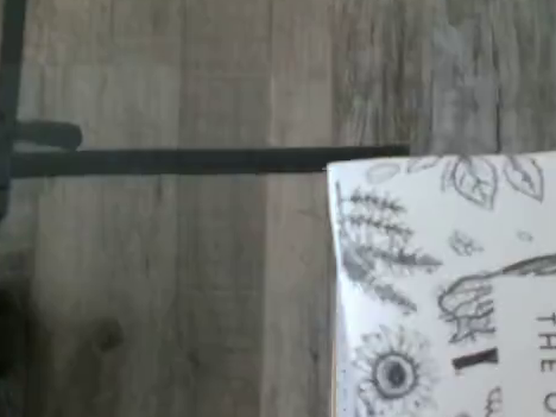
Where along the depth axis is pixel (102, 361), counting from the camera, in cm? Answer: 51.3
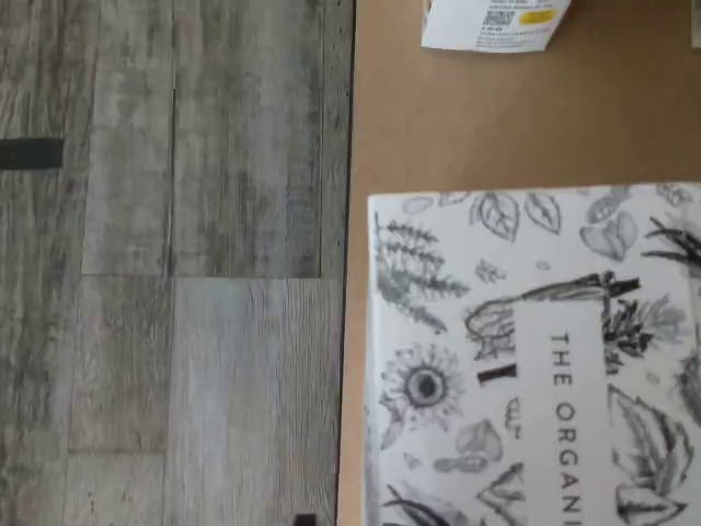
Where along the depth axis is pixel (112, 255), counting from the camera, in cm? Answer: 37.7
